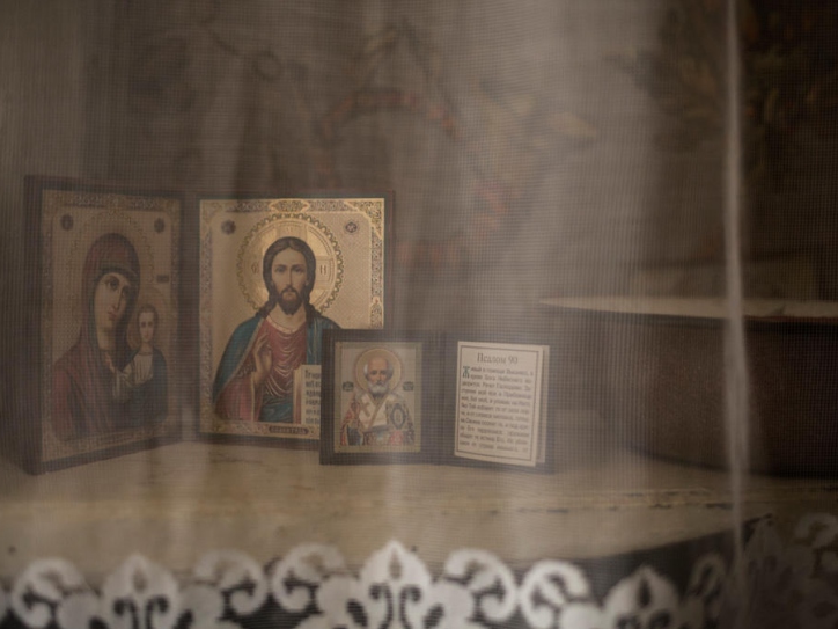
depth to pixel <134, 286>:
54 cm.
lens-to-small framed portrait located at <102, 321> distance:
54 cm.
est. distance pixel <369, 277> to the small framed portrait located at <102, 321>:
14 cm.
depth to pixel <230, 448>:
55 cm.
